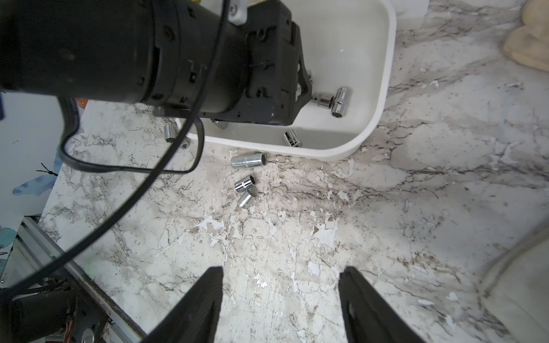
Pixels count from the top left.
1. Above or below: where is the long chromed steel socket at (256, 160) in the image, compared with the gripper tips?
above
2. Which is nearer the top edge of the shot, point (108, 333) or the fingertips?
the fingertips
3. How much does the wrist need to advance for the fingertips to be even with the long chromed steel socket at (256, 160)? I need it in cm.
16.9
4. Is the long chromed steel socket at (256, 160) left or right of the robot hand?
left
